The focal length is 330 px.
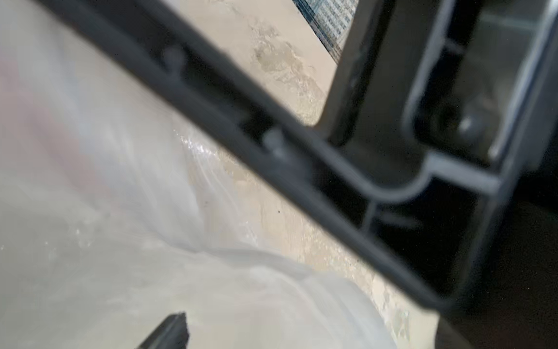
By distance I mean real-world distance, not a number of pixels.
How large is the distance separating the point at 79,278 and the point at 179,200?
3.49 inches

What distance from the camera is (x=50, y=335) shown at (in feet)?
0.779

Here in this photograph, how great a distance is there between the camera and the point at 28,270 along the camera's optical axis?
0.247m

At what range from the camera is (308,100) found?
0.446 m

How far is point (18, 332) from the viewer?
0.232m

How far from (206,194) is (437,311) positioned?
29.3 cm

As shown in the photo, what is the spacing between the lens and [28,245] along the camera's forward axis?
25.2cm

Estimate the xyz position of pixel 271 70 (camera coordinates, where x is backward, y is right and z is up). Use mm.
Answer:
(-439, -9, 136)

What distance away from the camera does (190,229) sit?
0.998ft

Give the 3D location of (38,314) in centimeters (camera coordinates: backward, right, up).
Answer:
(-24.0, -15.5, -8.4)

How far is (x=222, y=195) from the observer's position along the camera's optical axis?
0.329 meters

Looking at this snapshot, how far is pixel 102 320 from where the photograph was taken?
252 mm

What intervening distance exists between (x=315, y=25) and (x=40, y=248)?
0.519 metres

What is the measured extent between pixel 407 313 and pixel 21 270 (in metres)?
0.349

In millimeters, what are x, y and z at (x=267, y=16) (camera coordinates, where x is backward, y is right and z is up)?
(-487, -17, 229)

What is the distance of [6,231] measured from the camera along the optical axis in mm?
249
